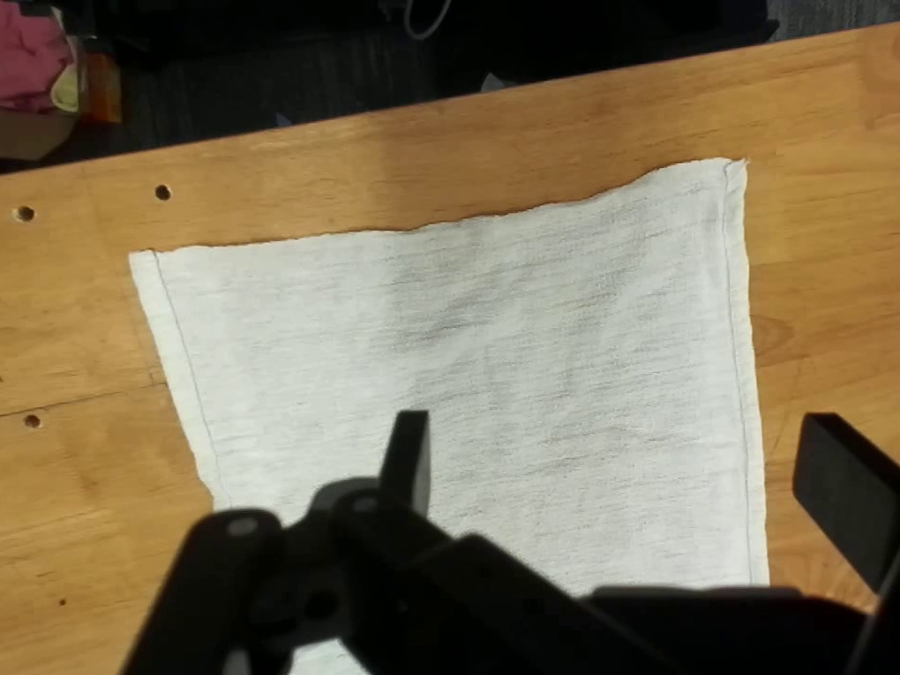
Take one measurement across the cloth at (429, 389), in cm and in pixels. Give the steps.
Real size ~ 40.2 cm
Opposite edges: (175, 405), (754, 370)
Apparent size = sqrt((754 - 175)**2 + (405 - 370)**2) = 580 px
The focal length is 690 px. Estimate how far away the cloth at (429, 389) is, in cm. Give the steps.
Distance from the camera = focal length * real size / apparent size = 690 * 40.2 / 580 = 47.8 cm
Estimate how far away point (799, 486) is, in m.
0.161
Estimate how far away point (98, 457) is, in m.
0.454
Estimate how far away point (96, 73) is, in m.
1.102
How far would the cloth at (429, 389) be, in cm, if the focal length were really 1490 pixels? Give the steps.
Distance from the camera = focal length * real size / apparent size = 1490 * 40.2 / 580 = 103.3 cm
